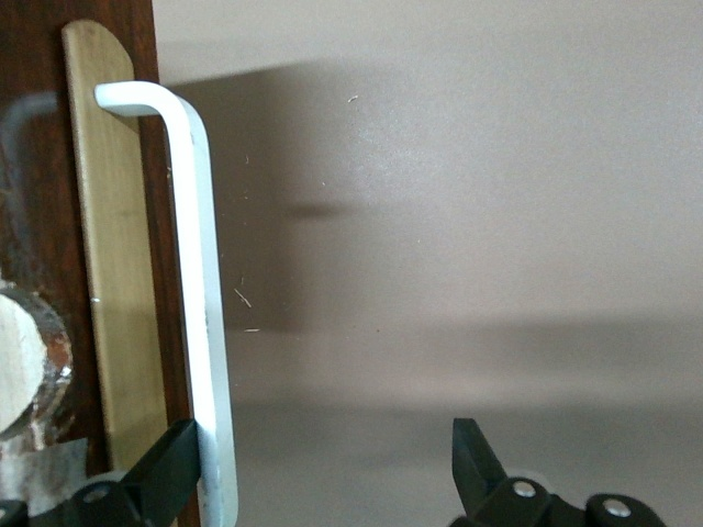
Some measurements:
[INFO] claw alignment to the white handle seen at x=133, y=98: left by 6.5 centimeters; up by 12.1 centimeters
